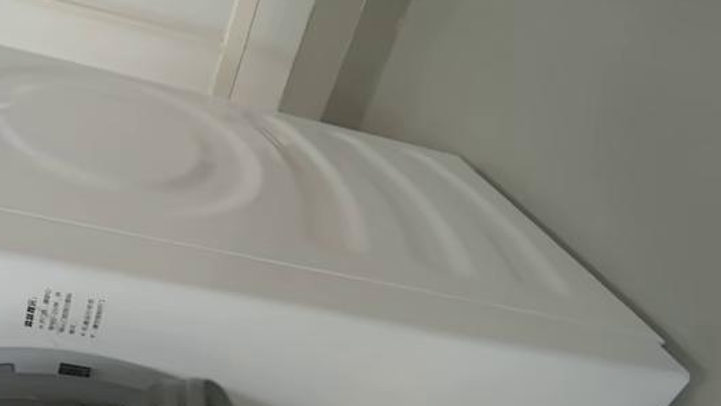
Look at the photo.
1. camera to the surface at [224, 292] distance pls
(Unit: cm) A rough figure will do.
40 cm
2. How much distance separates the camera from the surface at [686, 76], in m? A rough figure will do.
0.63 m
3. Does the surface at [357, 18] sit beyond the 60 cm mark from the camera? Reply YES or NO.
YES
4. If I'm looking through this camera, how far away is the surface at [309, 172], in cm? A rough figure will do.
64 cm
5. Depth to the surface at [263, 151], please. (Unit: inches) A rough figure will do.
25 in
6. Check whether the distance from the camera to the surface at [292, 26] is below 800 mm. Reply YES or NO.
NO
